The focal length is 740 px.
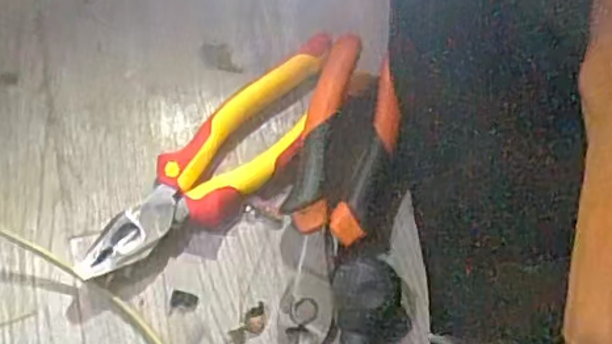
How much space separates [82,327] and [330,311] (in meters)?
0.140

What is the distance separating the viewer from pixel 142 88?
46.1 cm

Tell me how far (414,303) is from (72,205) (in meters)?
0.209

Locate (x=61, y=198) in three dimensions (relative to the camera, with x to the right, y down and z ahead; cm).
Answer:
(-14.5, 1.6, 44.4)

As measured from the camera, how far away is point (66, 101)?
1.519ft

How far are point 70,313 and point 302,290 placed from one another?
132 mm

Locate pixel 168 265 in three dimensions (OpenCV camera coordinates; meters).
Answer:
(-0.079, 0.054, 0.427)

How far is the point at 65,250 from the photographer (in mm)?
435

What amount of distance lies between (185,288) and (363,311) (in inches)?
4.02

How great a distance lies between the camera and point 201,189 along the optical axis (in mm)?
422

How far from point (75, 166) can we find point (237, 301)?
5.06 inches

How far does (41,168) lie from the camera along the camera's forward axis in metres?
0.451

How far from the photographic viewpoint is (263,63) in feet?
1.546

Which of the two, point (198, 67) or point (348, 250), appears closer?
point (348, 250)

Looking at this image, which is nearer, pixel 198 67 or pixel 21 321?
pixel 21 321

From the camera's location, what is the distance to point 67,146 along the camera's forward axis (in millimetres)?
454

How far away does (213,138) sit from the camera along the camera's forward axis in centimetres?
42.7

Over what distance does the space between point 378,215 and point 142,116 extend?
157 millimetres

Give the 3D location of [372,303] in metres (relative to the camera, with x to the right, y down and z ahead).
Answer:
(0.038, 0.076, 0.421)

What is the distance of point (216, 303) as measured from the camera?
0.424m
